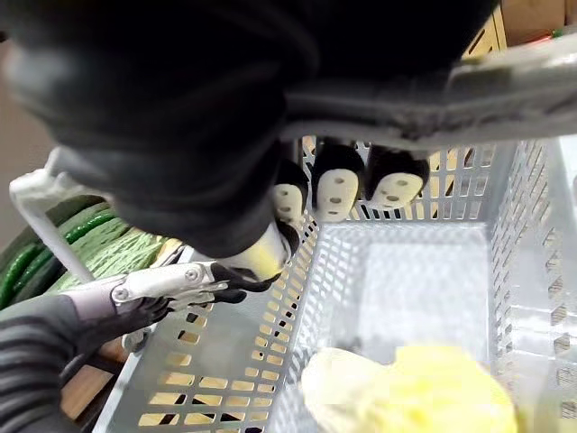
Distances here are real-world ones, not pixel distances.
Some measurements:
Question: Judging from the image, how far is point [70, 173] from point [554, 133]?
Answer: 4.5 in.

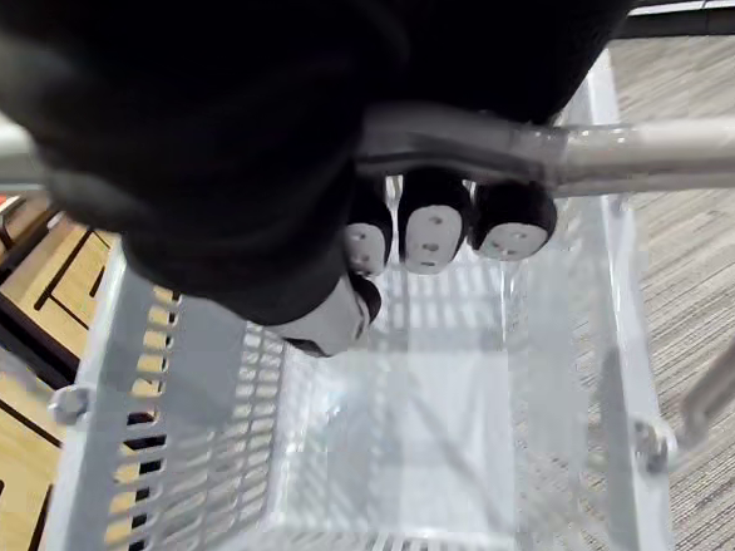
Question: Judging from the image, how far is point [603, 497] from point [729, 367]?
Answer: 2.7 in.

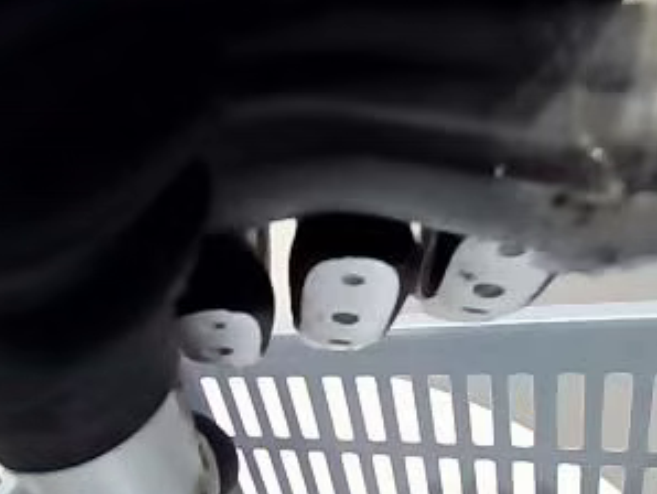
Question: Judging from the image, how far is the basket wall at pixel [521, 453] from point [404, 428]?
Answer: 1.8 in.

